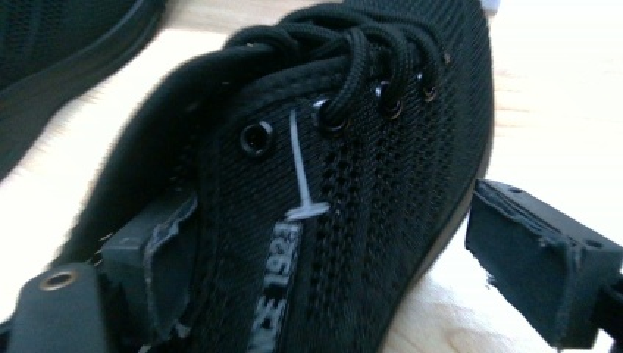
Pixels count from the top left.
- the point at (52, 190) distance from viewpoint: 0.219 metres
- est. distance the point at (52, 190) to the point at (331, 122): 0.228 metres
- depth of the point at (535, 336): 0.119 metres
